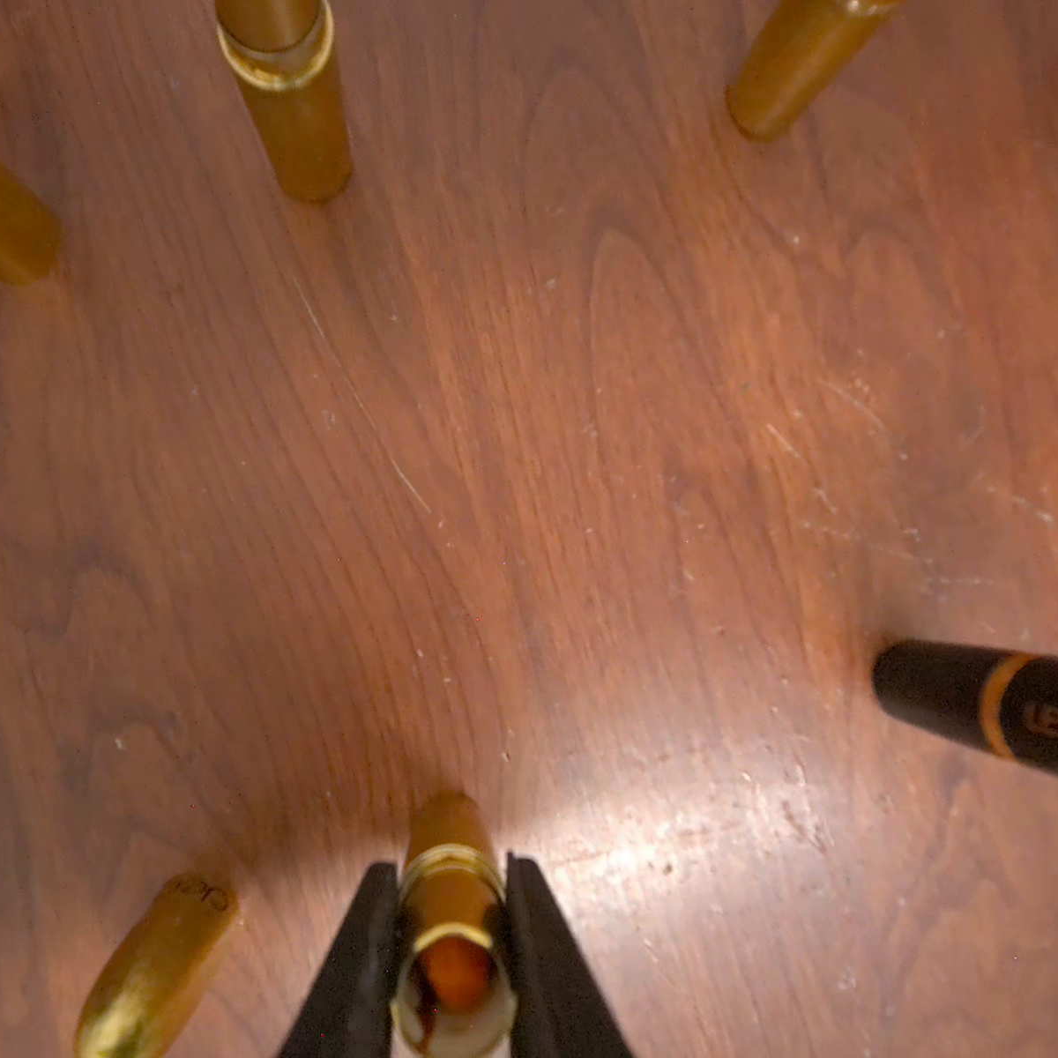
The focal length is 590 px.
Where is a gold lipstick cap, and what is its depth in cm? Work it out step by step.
Pixel: (148, 989)
Opposite edges: (115, 950), (198, 1002)
Span in the image = sqrt((198 - 115)^2 + (1002 - 950)^2) = 98 px
Actual span ≈ 1.8 cm
Distance from the camera = focal length * actual span / span in the image = 590 * 1.8 / 98 = 10.8 cm
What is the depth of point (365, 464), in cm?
13.6
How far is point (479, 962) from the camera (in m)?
0.07
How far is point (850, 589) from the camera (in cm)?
14.2
